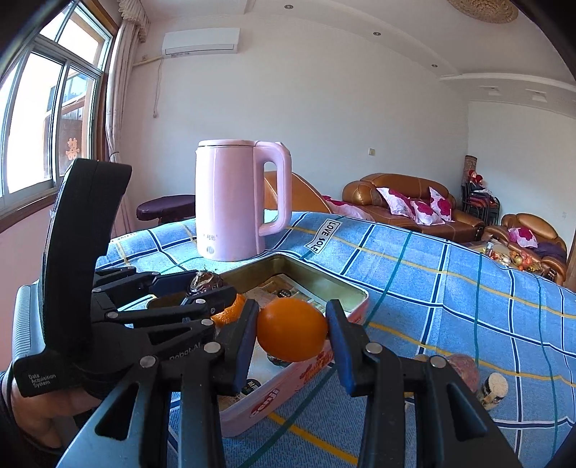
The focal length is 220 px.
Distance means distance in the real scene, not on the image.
The direct distance between the spot at (356, 403) and the spot at (113, 241) works out to 0.49 metres.
The scene depth at the spot at (178, 88) is 1.59 metres.
The camera is separated from the spot at (450, 394) by 0.05 metres.
